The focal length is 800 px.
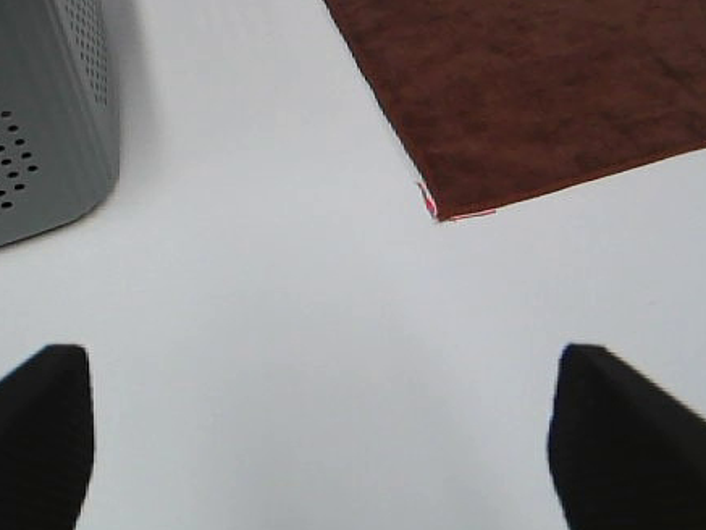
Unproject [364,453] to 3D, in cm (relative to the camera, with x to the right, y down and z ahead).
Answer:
(0.5, 8.8, 38.5)

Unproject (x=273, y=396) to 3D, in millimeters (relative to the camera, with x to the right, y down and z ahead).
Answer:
(-39, 65, 402)

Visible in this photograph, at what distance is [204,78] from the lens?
542mm

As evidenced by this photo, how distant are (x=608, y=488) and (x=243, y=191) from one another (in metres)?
0.394

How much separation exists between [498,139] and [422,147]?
48 millimetres

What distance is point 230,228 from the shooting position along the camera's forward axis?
46.5cm

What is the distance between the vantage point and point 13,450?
0.092 m

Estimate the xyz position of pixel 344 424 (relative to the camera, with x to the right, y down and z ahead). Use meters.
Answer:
(-0.004, 0.076, 0.393)

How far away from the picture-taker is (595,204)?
46.9 cm

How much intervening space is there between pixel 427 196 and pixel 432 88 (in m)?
0.094

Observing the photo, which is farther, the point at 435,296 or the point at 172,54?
the point at 172,54

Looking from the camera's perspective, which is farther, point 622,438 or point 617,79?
point 617,79

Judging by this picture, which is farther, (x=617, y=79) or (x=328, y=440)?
(x=617, y=79)

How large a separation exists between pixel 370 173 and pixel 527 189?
94 millimetres

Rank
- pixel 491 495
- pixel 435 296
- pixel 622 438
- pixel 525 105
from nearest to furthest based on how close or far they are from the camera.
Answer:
pixel 622 438 < pixel 491 495 < pixel 435 296 < pixel 525 105

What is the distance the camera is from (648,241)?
1.486 ft

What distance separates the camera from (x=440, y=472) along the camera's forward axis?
379mm

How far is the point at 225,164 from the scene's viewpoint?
494 millimetres

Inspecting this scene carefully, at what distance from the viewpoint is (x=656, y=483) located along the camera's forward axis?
3.70 inches

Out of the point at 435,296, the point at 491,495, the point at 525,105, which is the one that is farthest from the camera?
the point at 525,105

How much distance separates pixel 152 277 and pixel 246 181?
0.084 meters

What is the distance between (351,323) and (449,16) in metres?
0.268

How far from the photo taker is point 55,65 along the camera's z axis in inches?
14.92
